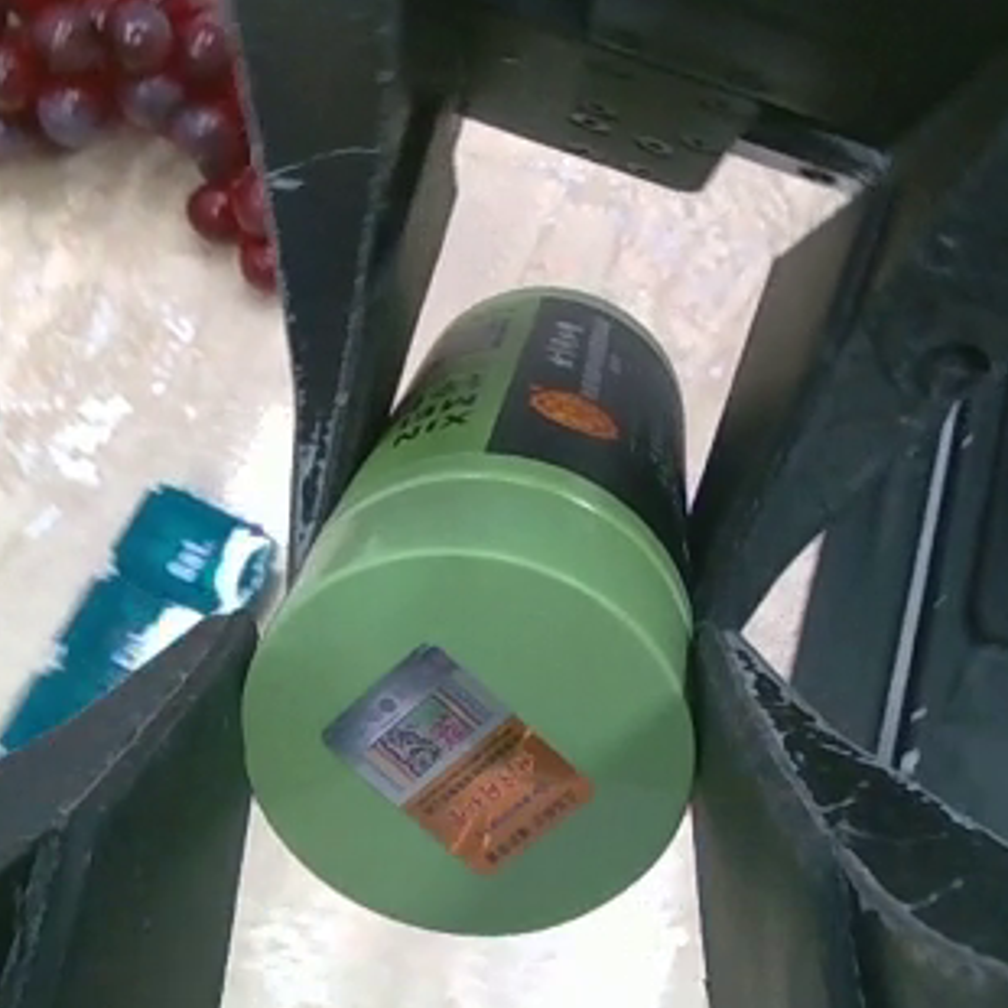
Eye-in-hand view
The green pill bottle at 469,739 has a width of 45 mm.
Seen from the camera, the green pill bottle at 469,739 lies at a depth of 135 mm.
